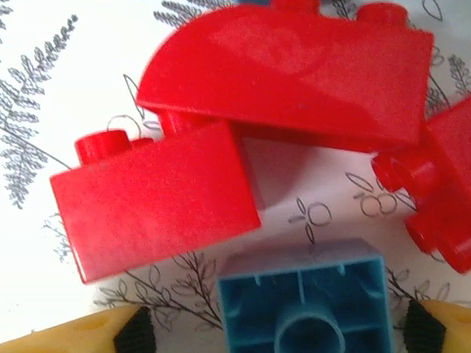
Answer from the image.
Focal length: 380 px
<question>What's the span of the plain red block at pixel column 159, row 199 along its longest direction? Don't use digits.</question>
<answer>three centimetres</answer>
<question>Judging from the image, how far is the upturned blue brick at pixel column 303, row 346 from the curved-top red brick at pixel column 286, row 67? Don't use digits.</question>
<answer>six centimetres</answer>
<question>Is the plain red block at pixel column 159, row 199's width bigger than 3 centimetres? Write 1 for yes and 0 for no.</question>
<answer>0</answer>
